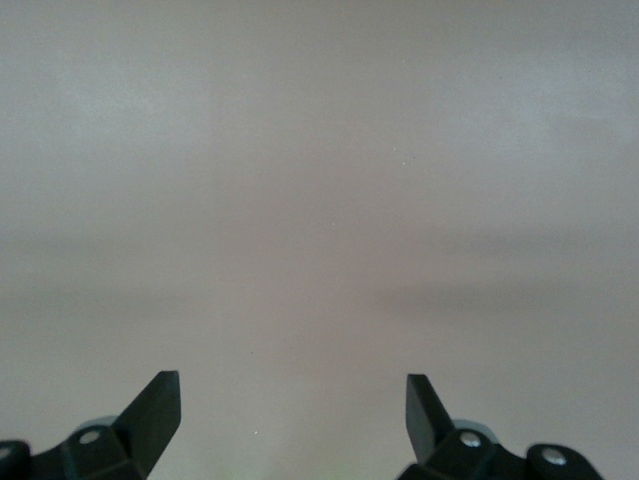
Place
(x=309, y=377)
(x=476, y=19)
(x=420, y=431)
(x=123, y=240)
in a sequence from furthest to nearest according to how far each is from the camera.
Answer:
(x=309, y=377), (x=123, y=240), (x=476, y=19), (x=420, y=431)

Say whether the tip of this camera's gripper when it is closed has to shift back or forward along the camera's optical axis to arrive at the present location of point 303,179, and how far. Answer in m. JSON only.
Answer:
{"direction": "forward", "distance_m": 0.365}

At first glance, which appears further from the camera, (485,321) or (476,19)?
(485,321)

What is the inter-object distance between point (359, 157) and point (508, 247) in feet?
0.819

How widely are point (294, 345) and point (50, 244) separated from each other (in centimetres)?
38.0

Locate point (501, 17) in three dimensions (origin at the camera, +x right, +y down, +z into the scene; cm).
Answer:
(22.7, -28.3, 48.4)

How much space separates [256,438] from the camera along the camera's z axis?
2.039 feet

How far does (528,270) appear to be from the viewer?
1.831 feet

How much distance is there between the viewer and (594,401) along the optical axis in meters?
0.605

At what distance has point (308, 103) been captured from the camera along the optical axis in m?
0.507

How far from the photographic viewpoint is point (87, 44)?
490mm

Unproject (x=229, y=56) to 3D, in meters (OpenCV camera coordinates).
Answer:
(-0.119, -0.238, 0.494)

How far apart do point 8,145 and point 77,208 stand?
0.118m

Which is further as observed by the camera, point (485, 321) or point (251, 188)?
point (485, 321)

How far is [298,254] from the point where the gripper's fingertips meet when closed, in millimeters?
392

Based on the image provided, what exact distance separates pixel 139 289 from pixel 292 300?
0.737ft

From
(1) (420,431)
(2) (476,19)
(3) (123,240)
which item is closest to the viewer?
(1) (420,431)

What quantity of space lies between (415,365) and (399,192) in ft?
0.875

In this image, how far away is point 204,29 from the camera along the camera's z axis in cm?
48.6

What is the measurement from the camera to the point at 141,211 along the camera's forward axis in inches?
21.17

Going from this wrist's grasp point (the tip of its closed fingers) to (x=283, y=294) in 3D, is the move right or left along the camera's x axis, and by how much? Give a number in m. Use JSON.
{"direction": "left", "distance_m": 0.046}

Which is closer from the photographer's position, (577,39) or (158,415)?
(158,415)

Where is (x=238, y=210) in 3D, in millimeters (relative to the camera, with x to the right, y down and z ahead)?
(-117, -43, 538)

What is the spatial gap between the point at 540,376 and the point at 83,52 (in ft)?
2.613

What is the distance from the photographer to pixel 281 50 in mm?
492

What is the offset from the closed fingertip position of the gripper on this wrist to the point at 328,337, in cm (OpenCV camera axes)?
(2.1, 8.4, 41.7)

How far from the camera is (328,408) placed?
0.609m
